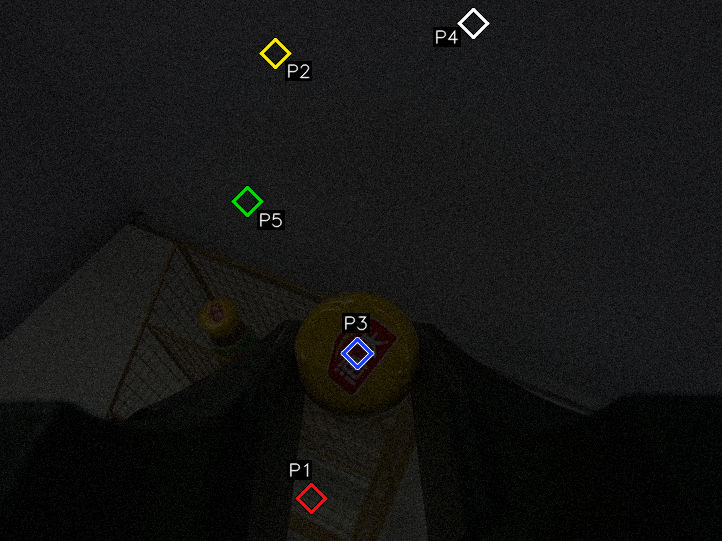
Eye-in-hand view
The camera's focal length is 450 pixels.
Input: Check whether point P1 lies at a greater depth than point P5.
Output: nope
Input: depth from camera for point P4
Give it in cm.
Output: 30.5 cm
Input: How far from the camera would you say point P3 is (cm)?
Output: 11.3 cm
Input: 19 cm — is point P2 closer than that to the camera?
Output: nope
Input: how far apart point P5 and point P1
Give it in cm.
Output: 57.8 cm
